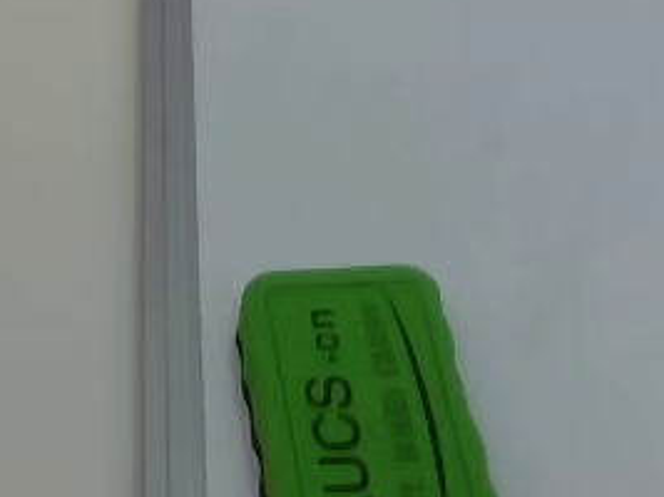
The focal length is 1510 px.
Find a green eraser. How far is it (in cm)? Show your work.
Position in the image: (374, 453)
Edges: (259, 474), (479, 435)
Apparent size = sqrt((479 - 259)^2 + (474 - 435)^2) = 223 px
True size: about 5.7 cm
Depth = focal length * true size / apparent size = 1510 * 5.7 / 223 = 38.6 cm
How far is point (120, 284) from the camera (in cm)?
43.4
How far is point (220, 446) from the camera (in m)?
0.405
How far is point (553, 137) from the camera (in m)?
0.475
